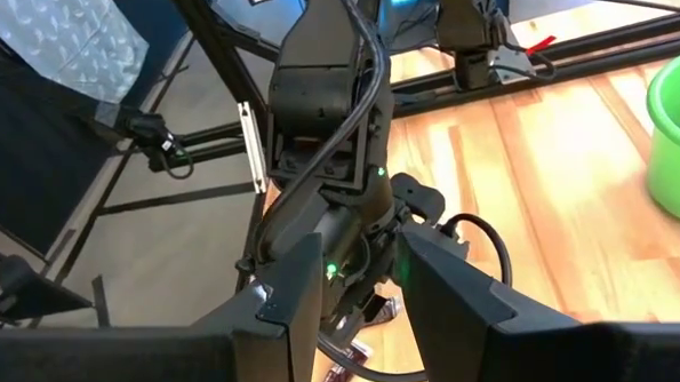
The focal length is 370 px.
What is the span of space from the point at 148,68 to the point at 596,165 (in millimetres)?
3024

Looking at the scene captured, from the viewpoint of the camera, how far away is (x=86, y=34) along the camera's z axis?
7.416 ft

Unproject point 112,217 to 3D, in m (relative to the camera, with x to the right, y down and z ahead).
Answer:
(-1.323, 0.156, 2.127)

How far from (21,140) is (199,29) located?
2.12 m

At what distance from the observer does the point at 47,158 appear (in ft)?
6.89

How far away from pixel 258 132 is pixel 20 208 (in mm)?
2070

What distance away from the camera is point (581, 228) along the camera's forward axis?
0.42 metres

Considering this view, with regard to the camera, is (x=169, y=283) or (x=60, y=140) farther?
(x=60, y=140)

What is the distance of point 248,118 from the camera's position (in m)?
0.61

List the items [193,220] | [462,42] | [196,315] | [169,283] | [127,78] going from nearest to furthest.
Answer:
[462,42], [196,315], [169,283], [193,220], [127,78]

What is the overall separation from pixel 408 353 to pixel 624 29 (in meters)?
0.58

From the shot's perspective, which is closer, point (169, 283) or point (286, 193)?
point (286, 193)

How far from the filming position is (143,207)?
2084 mm

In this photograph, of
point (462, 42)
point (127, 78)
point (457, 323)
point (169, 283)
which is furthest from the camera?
point (127, 78)

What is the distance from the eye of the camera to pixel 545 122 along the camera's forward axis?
53.0cm

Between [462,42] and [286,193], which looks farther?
[462,42]

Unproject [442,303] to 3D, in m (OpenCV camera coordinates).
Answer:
(0.021, 0.023, 0.075)

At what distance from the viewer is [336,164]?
23.1 cm

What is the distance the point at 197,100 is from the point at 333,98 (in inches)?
100.37

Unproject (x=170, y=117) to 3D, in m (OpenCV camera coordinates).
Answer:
(-1.143, -0.498, 2.482)

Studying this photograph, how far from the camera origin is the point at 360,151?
22.2 centimetres

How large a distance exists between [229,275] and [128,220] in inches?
34.38

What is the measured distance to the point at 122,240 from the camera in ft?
6.46
